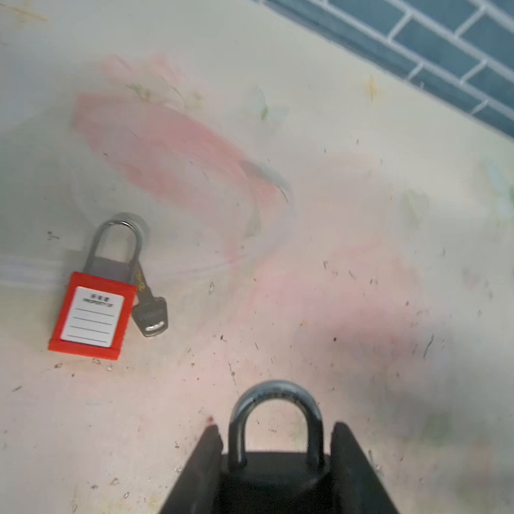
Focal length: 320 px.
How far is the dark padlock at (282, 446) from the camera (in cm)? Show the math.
Actual span ≈ 2.6 cm
Opposite edges: (228, 447), (323, 446)
Span in the image = √((323 − 228)² + (447 − 446)²) = 95 px
Distance from the camera = focal length × actual span / span in the image = 320 × 2.6 / 95 = 8.8 cm
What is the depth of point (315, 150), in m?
0.325
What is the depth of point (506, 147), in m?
0.468
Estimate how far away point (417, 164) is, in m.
0.382
